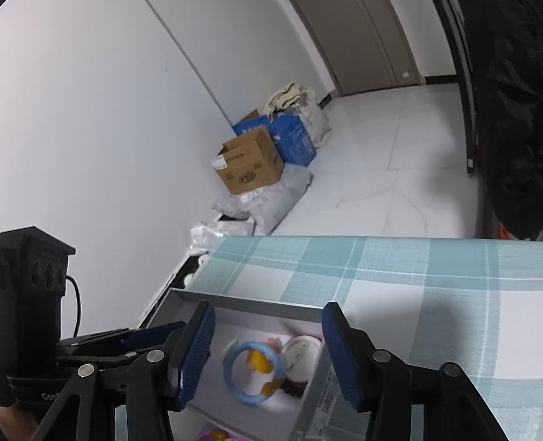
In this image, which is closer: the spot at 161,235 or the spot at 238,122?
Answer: the spot at 161,235
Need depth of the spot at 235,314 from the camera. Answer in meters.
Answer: approx. 0.218 metres
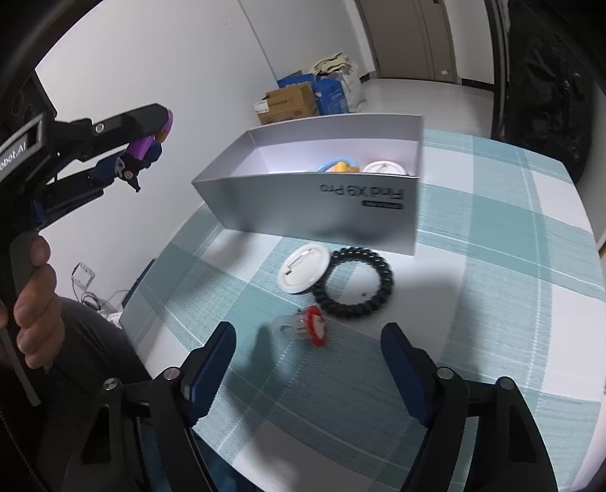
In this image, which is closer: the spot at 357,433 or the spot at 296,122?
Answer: the spot at 357,433
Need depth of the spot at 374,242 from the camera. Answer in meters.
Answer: approx. 0.151 metres
